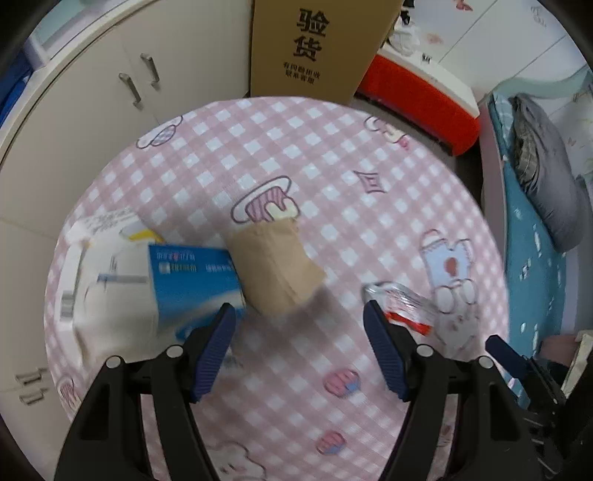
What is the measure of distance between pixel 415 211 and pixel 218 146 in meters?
0.189

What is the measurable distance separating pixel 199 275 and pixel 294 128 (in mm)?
151

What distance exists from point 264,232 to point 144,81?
52.2 centimetres

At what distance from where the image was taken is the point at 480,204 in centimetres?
112.3

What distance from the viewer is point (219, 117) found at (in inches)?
7.02

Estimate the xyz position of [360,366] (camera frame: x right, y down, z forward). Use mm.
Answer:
(51, 98, 163)

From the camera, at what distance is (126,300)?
0.287 feet

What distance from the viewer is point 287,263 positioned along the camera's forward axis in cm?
14.8

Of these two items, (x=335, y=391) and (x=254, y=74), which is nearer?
(x=335, y=391)

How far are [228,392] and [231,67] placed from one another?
95.0cm

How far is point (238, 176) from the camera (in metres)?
0.172

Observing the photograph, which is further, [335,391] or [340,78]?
[340,78]

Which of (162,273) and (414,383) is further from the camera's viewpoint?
(162,273)

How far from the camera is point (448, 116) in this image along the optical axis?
2.906 feet

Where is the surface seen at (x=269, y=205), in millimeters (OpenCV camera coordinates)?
(-22, -32, 173)

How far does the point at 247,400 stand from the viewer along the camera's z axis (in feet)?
0.473

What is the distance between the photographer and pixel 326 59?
0.605 metres

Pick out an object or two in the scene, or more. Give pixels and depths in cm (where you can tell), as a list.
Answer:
- pink checked cloth (334,178): 18.6 cm
- crumpled tan paper napkin (275,265): 14.5 cm
- blue sheet (534,252)
- tall brown cardboard box (315,48)
